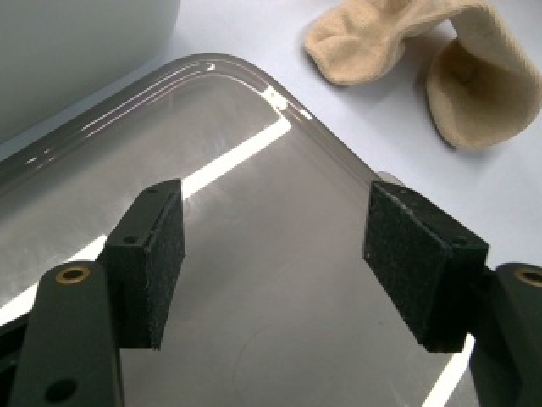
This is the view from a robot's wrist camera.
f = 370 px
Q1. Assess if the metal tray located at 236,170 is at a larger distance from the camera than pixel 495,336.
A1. yep

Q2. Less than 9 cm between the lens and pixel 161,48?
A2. nope

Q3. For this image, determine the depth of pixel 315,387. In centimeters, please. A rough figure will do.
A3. approx. 13 cm

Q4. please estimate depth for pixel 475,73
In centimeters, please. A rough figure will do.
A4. approx. 20 cm

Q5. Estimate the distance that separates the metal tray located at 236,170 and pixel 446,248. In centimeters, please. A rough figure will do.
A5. approx. 9 cm

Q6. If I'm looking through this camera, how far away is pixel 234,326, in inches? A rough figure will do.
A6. approx. 5 in

